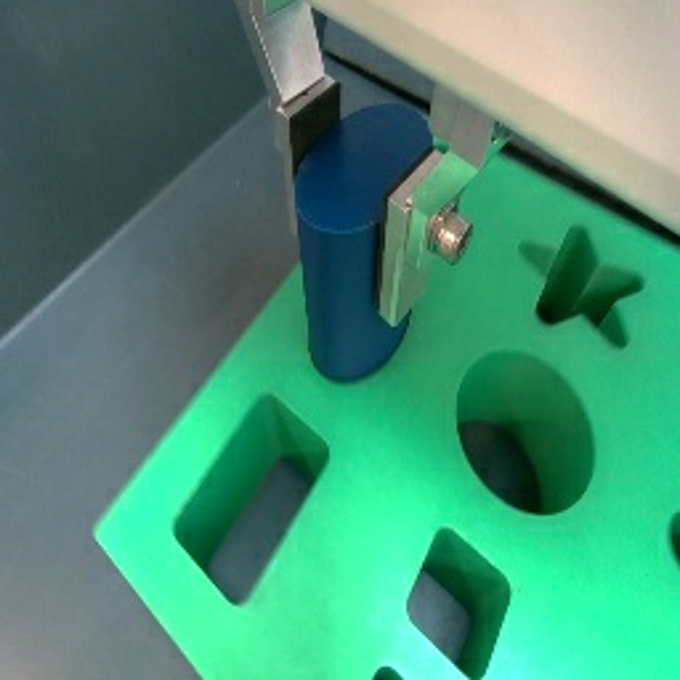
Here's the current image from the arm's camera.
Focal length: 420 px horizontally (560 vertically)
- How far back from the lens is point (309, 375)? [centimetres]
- The depth is 17.4 cm.
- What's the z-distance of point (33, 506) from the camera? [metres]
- It's about 0.201 m away.
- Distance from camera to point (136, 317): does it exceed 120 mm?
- yes
